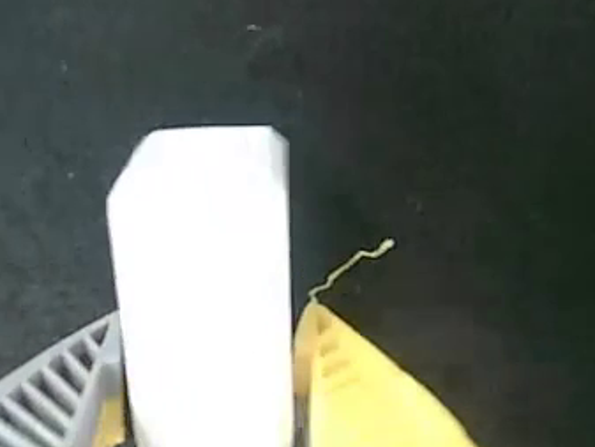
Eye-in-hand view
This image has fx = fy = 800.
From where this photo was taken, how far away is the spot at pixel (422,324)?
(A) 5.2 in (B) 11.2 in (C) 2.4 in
A
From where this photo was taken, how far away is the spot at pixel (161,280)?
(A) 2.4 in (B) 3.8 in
B
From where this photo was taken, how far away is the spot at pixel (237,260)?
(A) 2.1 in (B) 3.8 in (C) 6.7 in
B
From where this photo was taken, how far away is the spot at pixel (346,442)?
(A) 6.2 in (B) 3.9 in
B
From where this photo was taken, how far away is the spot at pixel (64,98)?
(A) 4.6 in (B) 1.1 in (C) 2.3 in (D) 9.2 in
A
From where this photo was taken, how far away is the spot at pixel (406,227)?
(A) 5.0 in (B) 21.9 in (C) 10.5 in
A
